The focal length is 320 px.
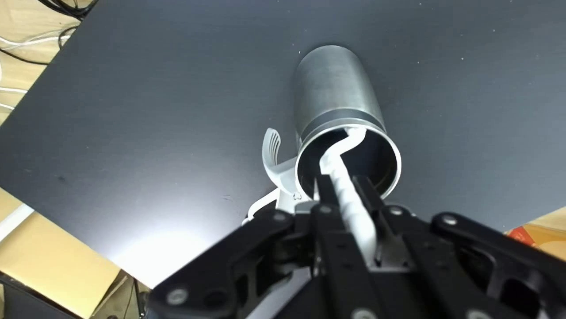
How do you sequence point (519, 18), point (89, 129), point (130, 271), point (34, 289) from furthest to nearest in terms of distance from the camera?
point (34, 289) → point (130, 271) → point (89, 129) → point (519, 18)

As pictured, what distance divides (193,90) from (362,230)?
0.410m

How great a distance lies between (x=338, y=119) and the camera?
258 millimetres

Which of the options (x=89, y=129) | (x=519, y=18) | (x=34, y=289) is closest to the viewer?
(x=519, y=18)

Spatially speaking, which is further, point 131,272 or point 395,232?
point 131,272

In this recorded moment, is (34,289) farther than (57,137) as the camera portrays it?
Yes

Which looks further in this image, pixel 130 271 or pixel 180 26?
pixel 130 271

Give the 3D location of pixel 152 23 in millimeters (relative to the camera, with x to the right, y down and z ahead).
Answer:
(-177, -184, 435)

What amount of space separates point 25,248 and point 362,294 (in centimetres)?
156.5

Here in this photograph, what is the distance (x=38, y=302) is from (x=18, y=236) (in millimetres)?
264

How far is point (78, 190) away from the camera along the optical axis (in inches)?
23.37

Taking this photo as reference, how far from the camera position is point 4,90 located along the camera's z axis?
134.3cm

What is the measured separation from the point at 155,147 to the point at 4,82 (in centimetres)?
127.9

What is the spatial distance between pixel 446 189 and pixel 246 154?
13.38 inches

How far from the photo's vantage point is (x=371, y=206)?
13.7 cm

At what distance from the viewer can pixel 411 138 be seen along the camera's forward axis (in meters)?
0.502

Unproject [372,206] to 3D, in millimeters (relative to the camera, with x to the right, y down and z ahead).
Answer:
(37, 19, 137)

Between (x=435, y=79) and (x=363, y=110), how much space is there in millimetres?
237

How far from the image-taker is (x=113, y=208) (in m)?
0.614

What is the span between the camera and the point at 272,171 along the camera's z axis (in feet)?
0.993

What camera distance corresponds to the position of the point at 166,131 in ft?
1.703

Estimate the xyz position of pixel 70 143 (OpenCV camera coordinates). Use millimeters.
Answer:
(-357, -29, 543)

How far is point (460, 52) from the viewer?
430 mm
